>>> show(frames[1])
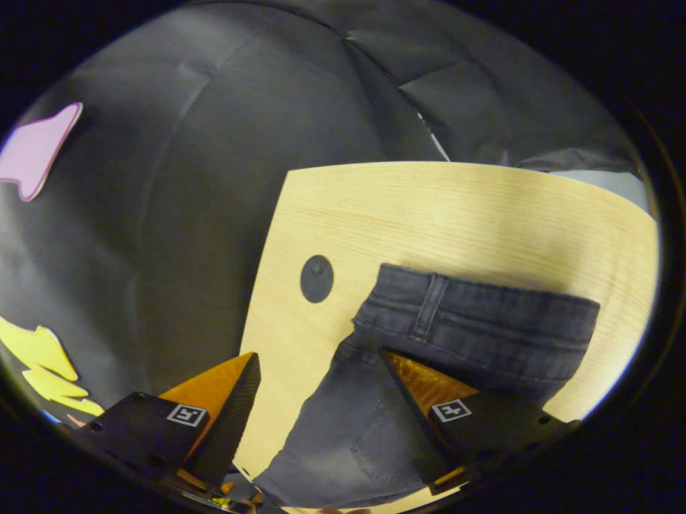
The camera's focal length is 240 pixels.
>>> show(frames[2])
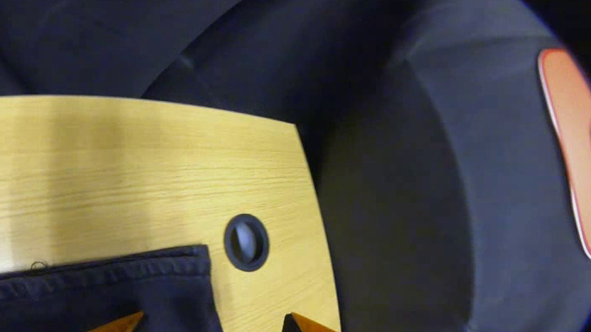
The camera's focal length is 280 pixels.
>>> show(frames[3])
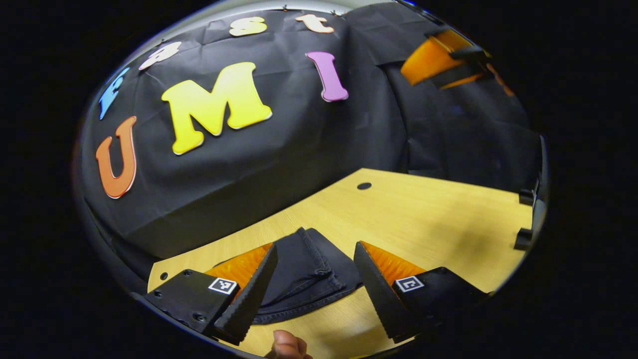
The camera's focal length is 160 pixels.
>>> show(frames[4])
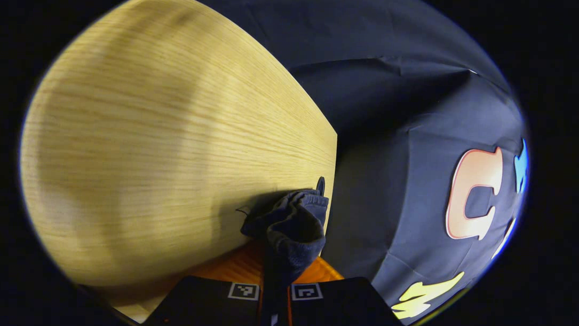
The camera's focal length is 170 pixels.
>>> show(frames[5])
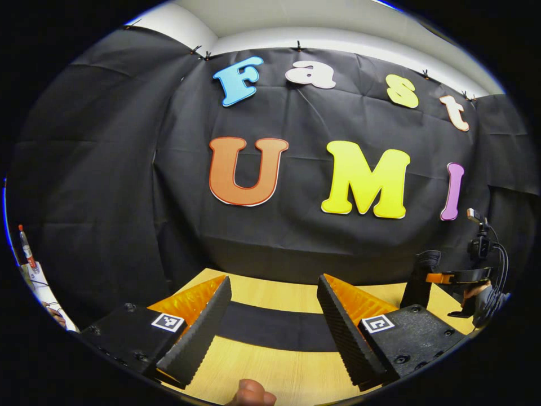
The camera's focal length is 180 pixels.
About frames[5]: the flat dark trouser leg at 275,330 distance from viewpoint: 39.0cm.
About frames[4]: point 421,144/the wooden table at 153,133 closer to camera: The wooden table at 153,133.
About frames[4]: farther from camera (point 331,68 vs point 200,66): Point 331,68.
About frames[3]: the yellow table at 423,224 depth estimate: 29.3cm.
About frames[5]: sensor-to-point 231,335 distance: 34.7cm.
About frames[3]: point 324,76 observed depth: 42.2cm.
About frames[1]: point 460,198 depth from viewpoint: 15.5cm.
